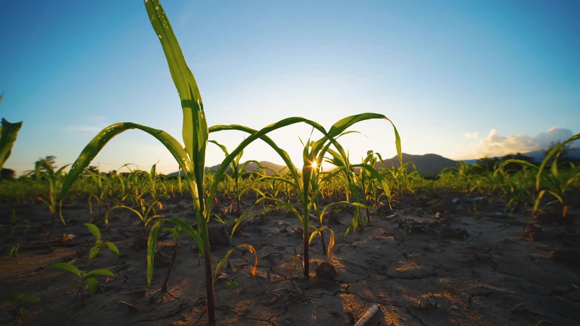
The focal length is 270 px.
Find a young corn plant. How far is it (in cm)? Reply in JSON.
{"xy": [312, 174], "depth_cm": 46.2}
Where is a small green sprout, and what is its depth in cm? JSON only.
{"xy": [84, 277], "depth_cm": 36.8}
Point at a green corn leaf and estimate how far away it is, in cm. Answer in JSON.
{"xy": [152, 250], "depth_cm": 31.8}
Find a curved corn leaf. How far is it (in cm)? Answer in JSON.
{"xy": [113, 133], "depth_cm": 30.3}
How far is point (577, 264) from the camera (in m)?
0.503
